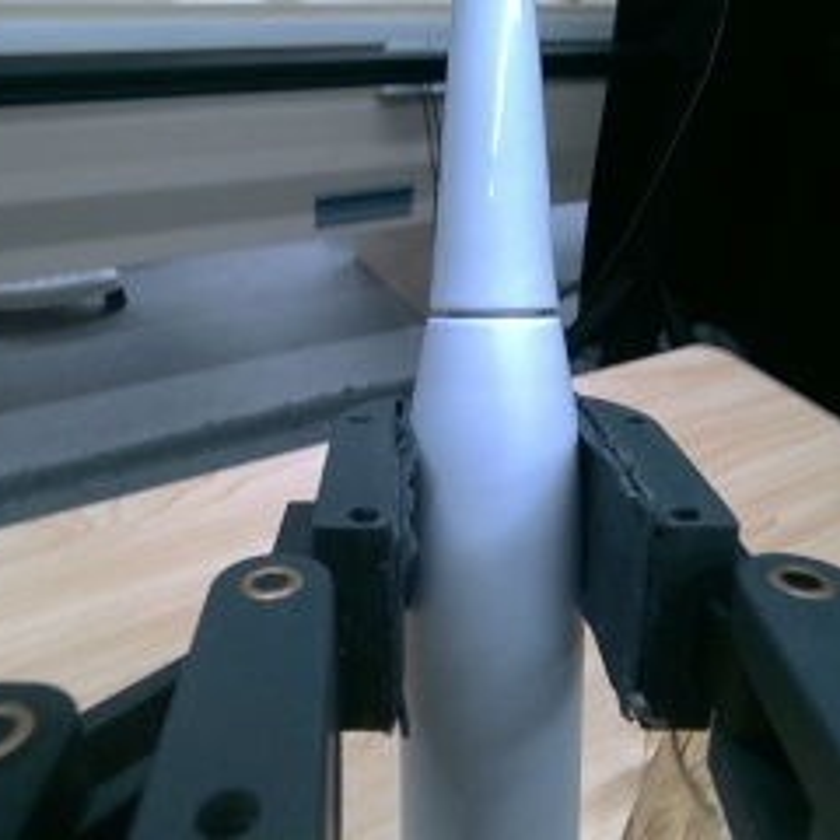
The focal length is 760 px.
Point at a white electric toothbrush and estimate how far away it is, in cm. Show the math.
Location: (495, 610)
Opposite edges: (414, 420), (575, 420)
Span in pixels = 575 − 414 = 161 px
Real span ≈ 2.1 cm
Distance from the camera = focal length × real span ÷ span in pixels = 760 × 2.1 ÷ 161 = 9.9 cm
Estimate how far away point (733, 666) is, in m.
0.07
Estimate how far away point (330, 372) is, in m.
1.62
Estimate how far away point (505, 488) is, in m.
0.09
